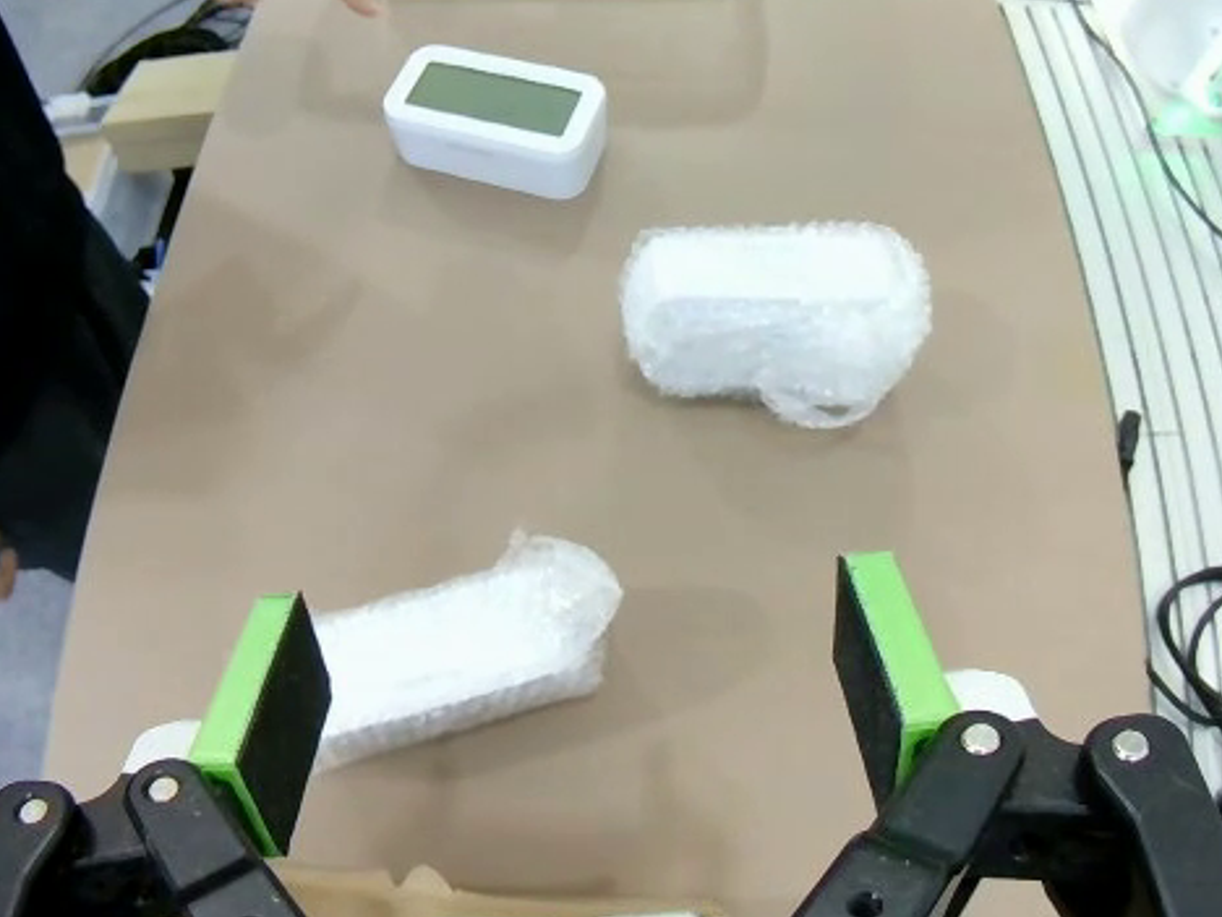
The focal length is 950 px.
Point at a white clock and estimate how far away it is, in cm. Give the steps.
Pixel: (479, 118)
Endpoints: (388, 96), (602, 143)
Size in pixels = sqrt((602 - 388)**2 + (143 - 96)**2) = 219 px
Real size ~ 14.2 cm
Distance from the camera = focal length * real size / size in pixels = 950 * 14.2 / 219 = 61.6 cm
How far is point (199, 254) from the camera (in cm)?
60.0
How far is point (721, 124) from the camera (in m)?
0.62
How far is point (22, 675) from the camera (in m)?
1.42
